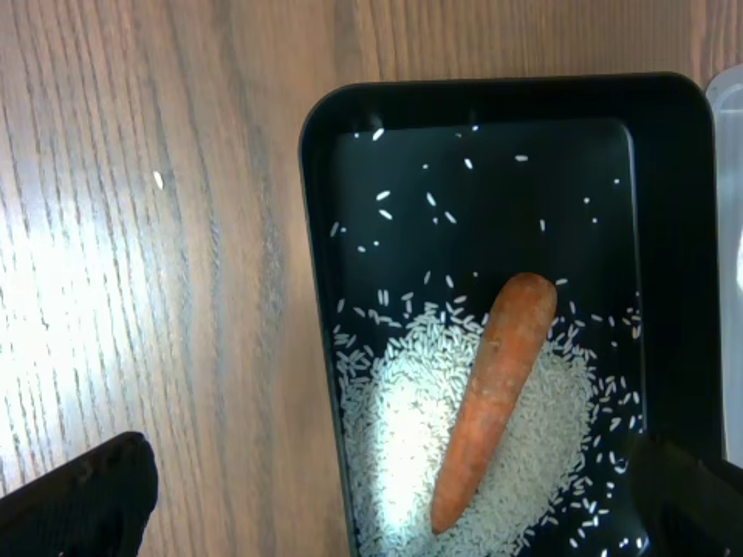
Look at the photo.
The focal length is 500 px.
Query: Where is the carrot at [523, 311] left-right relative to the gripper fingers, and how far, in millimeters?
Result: Roughly 61 mm right.
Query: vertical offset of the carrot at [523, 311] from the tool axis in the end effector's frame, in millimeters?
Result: You'd move 38 mm down.
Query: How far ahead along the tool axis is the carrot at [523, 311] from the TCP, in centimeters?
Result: About 12.3 cm along the axis.
